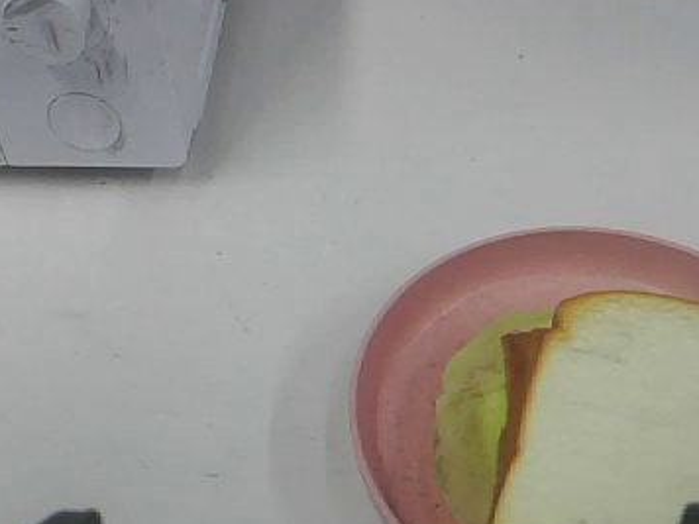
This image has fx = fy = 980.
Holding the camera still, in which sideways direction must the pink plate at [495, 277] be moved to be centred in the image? left
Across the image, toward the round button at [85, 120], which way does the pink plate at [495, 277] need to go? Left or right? left
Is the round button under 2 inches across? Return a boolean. True
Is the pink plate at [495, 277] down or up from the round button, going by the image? down
